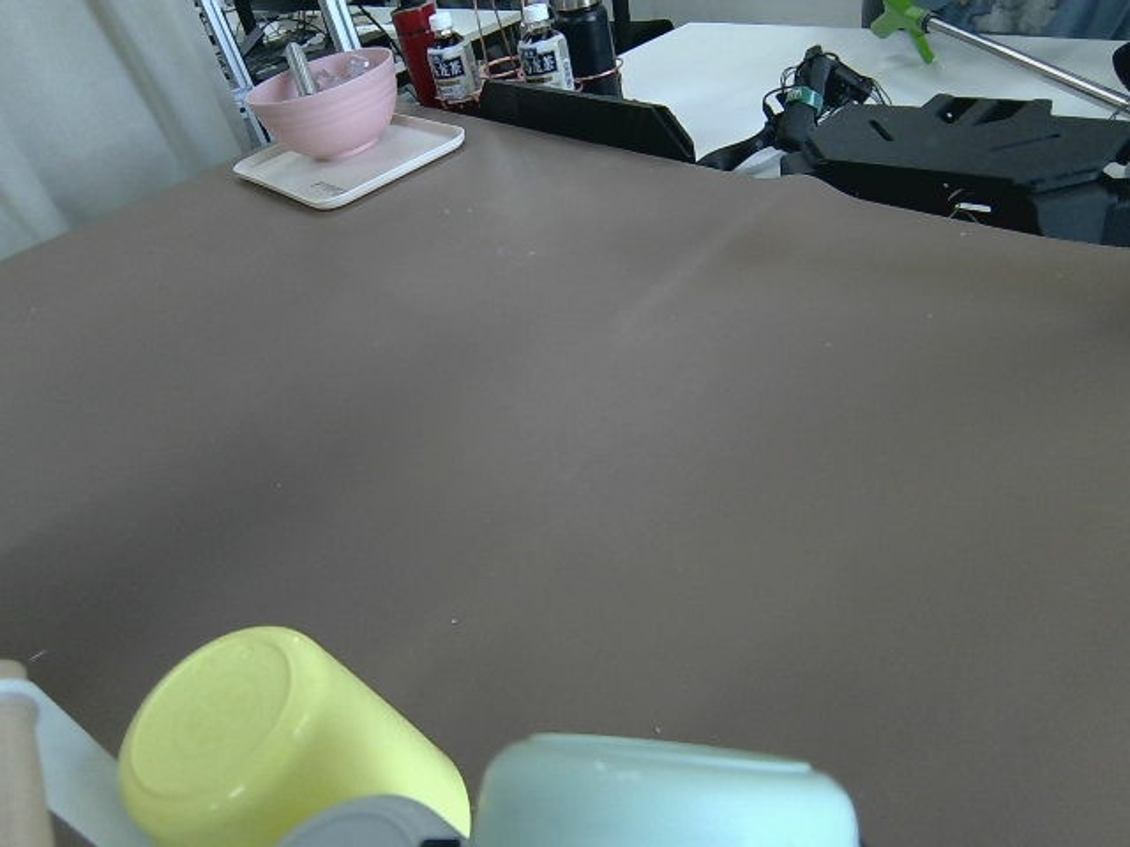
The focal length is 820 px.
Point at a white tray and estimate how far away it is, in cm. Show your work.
Location: (414, 142)
Edges: (263, 185), (464, 137)
Size in the image = √((464 − 263)² + (185 − 137)²) = 207 px
Actual size ≈ 26.5 cm
Distance = focal length × actual size ÷ size in the image = 820 × 26.5 ÷ 207 = 105.0 cm
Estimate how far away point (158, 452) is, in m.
0.617
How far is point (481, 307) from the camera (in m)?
0.679
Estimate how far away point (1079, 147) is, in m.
0.619
